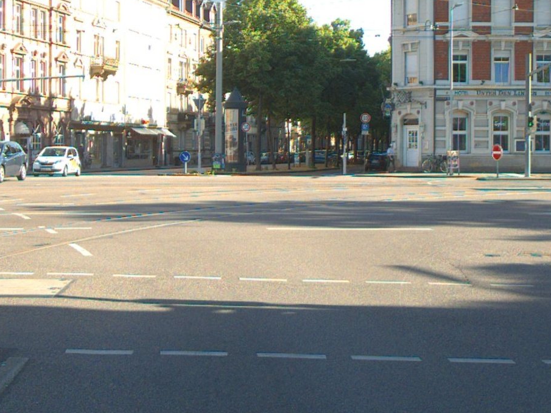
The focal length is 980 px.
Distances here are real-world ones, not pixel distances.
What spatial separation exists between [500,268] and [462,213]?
8.77m

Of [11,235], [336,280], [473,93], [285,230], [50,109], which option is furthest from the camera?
[50,109]

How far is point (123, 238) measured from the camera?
1466 centimetres

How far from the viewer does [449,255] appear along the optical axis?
1339cm

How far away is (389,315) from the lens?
349 inches

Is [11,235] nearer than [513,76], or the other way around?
[11,235]

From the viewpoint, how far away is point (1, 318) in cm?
797

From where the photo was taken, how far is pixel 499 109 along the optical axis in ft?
192

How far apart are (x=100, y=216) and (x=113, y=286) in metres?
9.05

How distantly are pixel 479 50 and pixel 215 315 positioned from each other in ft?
171

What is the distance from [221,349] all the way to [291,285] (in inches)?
126

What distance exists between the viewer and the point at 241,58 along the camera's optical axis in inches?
2661

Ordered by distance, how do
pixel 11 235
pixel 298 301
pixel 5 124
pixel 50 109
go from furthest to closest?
pixel 50 109 > pixel 5 124 > pixel 11 235 > pixel 298 301

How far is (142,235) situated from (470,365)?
8842mm

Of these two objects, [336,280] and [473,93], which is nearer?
[336,280]

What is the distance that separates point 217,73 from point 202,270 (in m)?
50.9

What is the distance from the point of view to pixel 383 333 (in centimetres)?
804

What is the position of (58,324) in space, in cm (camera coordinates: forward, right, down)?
(798, -176, 92)

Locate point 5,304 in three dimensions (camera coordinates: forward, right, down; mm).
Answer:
(8593, -2371, 819)

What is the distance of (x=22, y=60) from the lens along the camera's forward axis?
68.0 meters

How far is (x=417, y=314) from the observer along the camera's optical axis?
8.91 metres

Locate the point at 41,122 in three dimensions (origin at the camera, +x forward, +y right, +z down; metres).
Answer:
(71.38, -17.20, -5.87)
